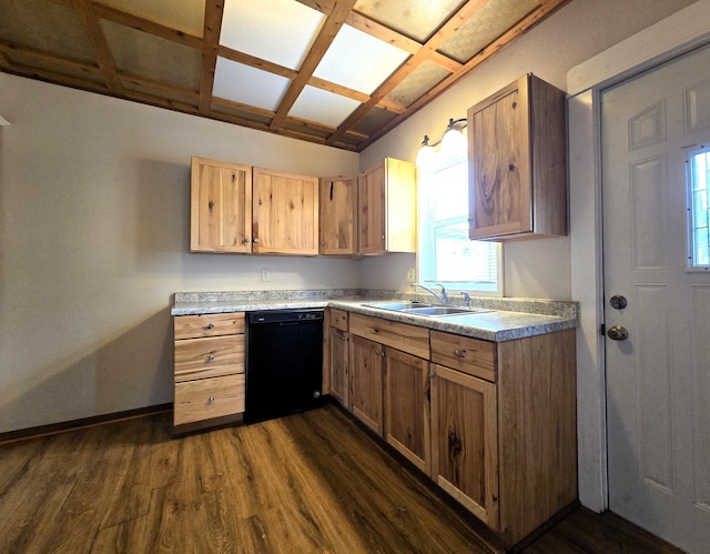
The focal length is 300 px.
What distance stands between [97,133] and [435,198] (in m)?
2.81

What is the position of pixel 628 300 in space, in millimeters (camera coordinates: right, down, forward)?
(1276, 109, 1415)

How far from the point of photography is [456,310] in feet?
7.00

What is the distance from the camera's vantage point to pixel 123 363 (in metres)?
2.50

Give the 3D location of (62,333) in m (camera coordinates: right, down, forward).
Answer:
(-2.24, 0.43, 2.32)

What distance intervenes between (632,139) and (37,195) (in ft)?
12.3

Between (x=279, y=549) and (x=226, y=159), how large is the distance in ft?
9.64

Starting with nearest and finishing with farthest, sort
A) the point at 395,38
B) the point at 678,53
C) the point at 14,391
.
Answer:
the point at 678,53
the point at 395,38
the point at 14,391

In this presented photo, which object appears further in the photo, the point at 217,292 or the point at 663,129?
the point at 217,292

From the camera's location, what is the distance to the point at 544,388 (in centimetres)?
139

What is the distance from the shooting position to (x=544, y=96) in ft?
4.97

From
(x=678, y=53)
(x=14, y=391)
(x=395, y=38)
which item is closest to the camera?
(x=678, y=53)

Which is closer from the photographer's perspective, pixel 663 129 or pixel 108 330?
pixel 663 129

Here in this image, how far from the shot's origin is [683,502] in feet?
4.09

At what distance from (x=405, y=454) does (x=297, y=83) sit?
2.65 metres

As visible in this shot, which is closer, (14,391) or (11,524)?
(11,524)

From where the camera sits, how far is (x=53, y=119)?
2.33 m

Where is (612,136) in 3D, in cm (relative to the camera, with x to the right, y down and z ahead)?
(124, -68, 146)

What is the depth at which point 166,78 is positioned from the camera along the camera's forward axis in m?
2.32

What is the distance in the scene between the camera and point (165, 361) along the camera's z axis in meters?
2.63

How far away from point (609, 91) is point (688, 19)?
0.31 metres

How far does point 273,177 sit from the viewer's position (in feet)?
9.14

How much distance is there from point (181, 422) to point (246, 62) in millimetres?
2560
